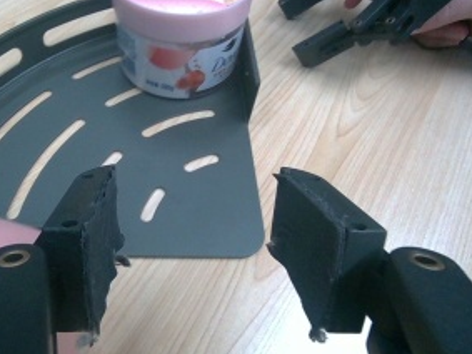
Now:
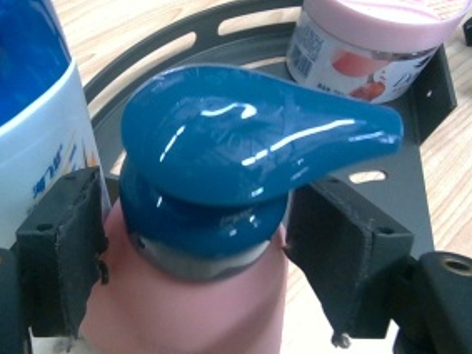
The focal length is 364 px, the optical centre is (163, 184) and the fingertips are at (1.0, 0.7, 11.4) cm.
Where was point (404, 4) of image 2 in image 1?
out of view
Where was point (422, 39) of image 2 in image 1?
[217, 25]
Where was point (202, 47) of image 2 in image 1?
[33, 61]
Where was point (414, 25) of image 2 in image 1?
[204, 15]
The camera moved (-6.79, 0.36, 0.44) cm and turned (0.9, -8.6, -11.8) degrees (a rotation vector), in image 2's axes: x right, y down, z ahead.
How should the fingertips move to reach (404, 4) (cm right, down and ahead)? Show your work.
In image 1: out of view, so can't triangulate
Depth ≈ 21.4 cm
Right of the camera ≈ 14.4 cm
Down from the camera ≈ -10.7 cm
From the fingertips = (right, down, depth) − fingertips = (14.4, -10.7, 21.4) − (1.0, 0.7, 11.4) = (13.4, -11.4, 10.0) cm
Is that point where the fingertips would close? no
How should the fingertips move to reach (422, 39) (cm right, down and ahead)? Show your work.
In image 1: (217, 25)
Lens distortion: small
Corrected for the turn = (217, 25) rotated by (-0.9, 8.6, 11.8) degrees = (306, 46)
Disparity in x = 306 − 422 = -116 px
Pixels from centre = 306 − 163 = 143 px
Depth = (focal length × move right − pixels from centre × move ahead) / disparity = (364 × (-6.79) − 143 × 0.44) / (-116) = (-2471.56 − 62.92) / (-116) = -2534.48 / (-116) = 21.8 cm
Right of the camera ≈ 15.7 cm
Down from the camera ≈ -8.8 cm
From the fingertips = (right, down, depth) − fingertips = (15.7, -8.8, 21.8) − (1.0, 0.7, 11.4) = (14.7, -9.5, 10.4) cm
Is that point where the fingertips would close? no
